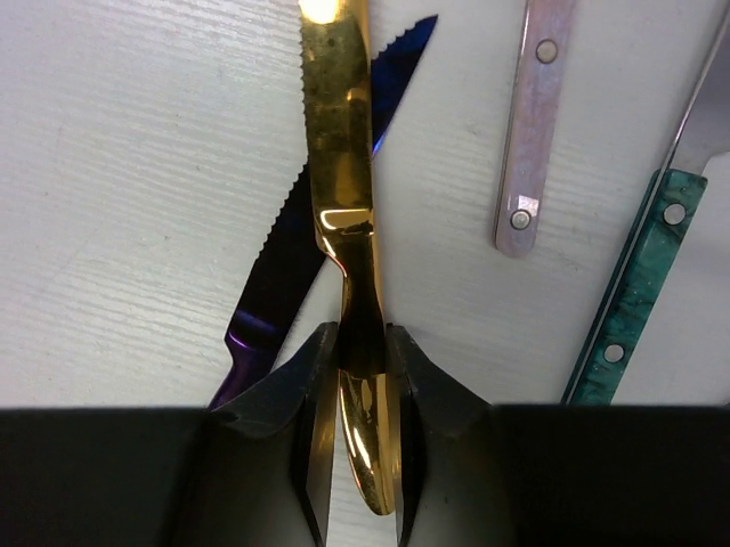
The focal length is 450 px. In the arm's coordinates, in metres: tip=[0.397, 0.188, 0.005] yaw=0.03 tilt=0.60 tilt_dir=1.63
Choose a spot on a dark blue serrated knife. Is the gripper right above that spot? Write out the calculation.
Dark blue serrated knife: pixel (291, 274)
Spot straight below the gripper: (361, 334)
Offset right in the image ≈ -0.022 m
Offset up in the image ≈ 0.021 m
Image right, in the arm's axes = (cos(yaw), sin(yaw)) = (cos(0.03), sin(0.03)) = (1.000, 0.030)
Image up, in the arm's axes = (-sin(yaw), cos(yaw)) = (-0.030, 1.000)
Move = offset right × image right + offset up × image up = -0.022 × (1.000, 0.030) + 0.021 × (-0.030, 1.000) = (-0.023, 0.020) m
New position = tip + move = (0.397, 0.188) + (-0.023, 0.020) = (0.374, 0.208) m
Distance to move = √((-0.023)² + 0.020²) = 0.030 m
Lined up (within 0.02 m)? 0.030 ≥ 0.02, so no
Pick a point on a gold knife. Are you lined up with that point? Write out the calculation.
Gold knife: pixel (340, 147)
Spot straight below the gripper: (361, 334)
Offset right in the image ≈ -0.005 m
Offset up in the image ≈ 0.059 m
Image right, in the arm's axes = (cos(yaw), sin(yaw)) = (cos(0.03), sin(0.03)) = (1.000, 0.030)
Image up, in the arm's axes = (-sin(yaw), cos(yaw)) = (-0.030, 1.000)
Move = offset right × image right + offset up × image up = -0.005 × (1.000, 0.030) + 0.059 × (-0.030, 1.000) = (-0.007, 0.059) m
New position = tip + move = (0.397, 0.188) + (-0.007, 0.059) = (0.390, 0.247) m
Distance to move = √((-0.007)² + 0.059²) = 0.059 m
Lined up (within 0.02 m)? 0.059 ≥ 0.02, so no
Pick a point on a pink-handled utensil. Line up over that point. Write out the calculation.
Pink-handled utensil: pixel (535, 125)
Spot straight below the gripper: (361, 334)
Offset right in the image ≈ 0.049 m
Offset up in the image ≈ 0.066 m
Image right, in the arm's axes = (cos(yaw), sin(yaw)) = (cos(0.03), sin(0.03)) = (1.000, 0.030)
Image up, in the arm's axes = (-sin(yaw), cos(yaw)) = (-0.030, 1.000)
Move = offset right × image right + offset up × image up = 0.049 × (1.000, 0.030) + 0.066 × (-0.030, 1.000) = (0.047, 0.067) m
New position = tip + move = (0.397, 0.188) + (0.047, 0.067) = (0.444, 0.255) m
Distance to move = √(0.047² + 0.067²) = 0.082 m
Lined up before moving (within 0.02 m)? 0.082 ≥ 0.02, so no
